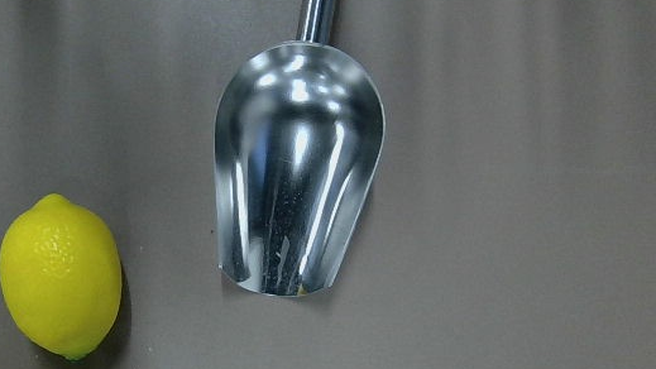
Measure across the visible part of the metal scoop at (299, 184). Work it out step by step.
Physical span ≈ 15.8 cm
Opposite edges: (299, 27), (299, 295)
Span in pixels = 295 - 27 = 268 px
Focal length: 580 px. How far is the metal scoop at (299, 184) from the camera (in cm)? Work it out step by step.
Depth = focal length * physical span / span in pixels = 580 * 15.8 / 268 = 34.2 cm
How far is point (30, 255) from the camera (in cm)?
30.9
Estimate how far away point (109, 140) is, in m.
0.373
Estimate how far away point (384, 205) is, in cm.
37.7
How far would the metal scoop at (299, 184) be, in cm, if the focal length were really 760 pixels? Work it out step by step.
Depth = focal length * physical span / span in pixels = 760 * 15.8 / 268 = 44.8 cm
